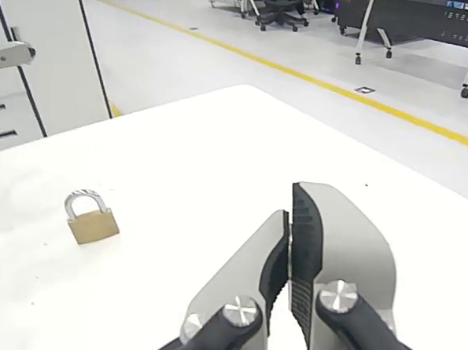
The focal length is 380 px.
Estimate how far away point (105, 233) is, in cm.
41.9
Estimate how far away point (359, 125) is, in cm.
222.8
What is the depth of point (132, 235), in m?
0.421
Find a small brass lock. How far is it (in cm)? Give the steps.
Location: (91, 218)
Endpoints: (67, 224), (108, 208)
Size in the image = sqrt((108 - 67)^2 + (224 - 208)^2) = 44 px
Real size: about 4.6 cm
Depth = focal length * real size / size in the image = 380 * 4.6 / 44 = 39.7 cm
